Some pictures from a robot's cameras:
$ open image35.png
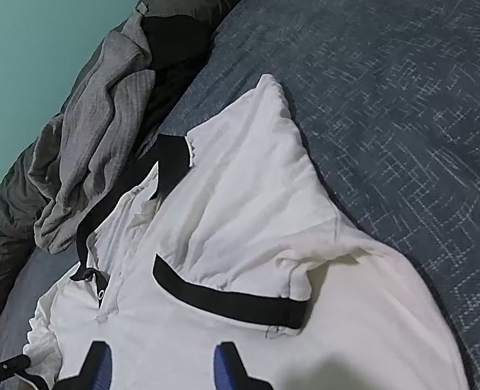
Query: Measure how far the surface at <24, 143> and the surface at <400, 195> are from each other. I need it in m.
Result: 1.236 m
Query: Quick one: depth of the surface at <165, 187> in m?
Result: 0.376 m
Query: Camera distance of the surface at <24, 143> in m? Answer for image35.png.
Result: 1.043 m
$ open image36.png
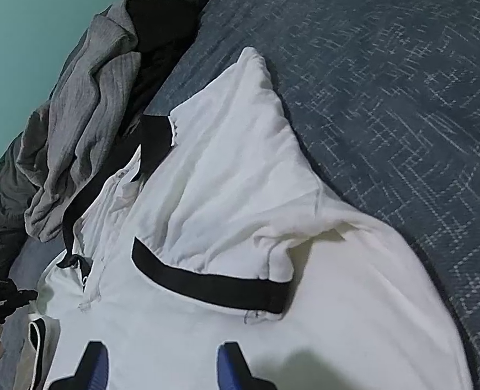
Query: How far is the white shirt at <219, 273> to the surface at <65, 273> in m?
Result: 0.295 m
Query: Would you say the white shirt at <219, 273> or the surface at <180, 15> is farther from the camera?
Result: the surface at <180, 15>
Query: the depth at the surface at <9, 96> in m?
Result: 0.937 m
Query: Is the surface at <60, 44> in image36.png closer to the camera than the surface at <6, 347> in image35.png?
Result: no
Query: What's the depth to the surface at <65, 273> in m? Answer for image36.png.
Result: 0.382 m
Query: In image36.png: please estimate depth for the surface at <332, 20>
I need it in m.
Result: 0.255 m
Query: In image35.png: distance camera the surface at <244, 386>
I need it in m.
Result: 0.090 m
